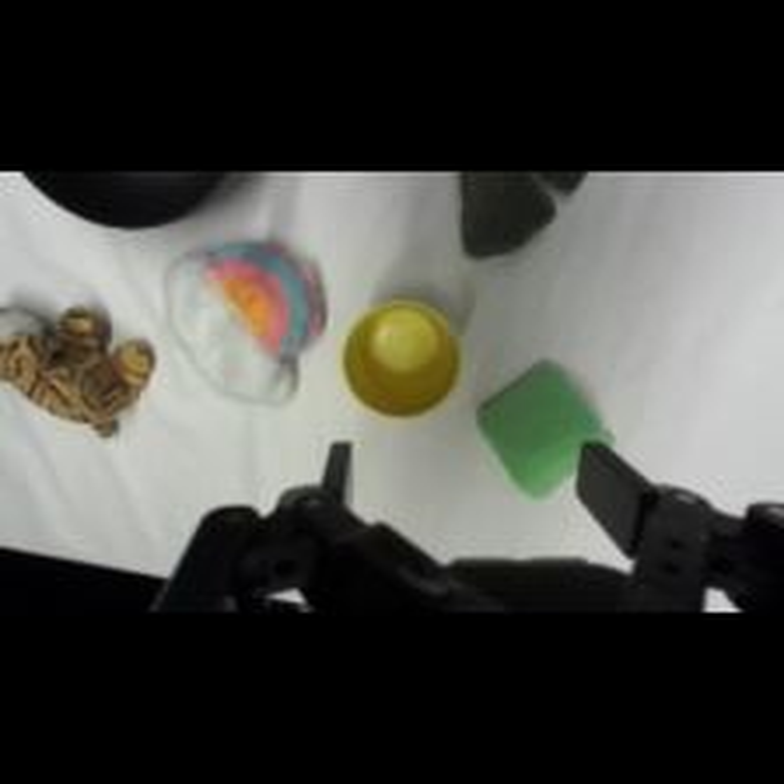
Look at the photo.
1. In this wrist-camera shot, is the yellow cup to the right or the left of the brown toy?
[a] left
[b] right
b
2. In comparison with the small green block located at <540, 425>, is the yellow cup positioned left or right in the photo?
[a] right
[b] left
b
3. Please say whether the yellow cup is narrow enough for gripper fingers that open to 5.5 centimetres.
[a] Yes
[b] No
b
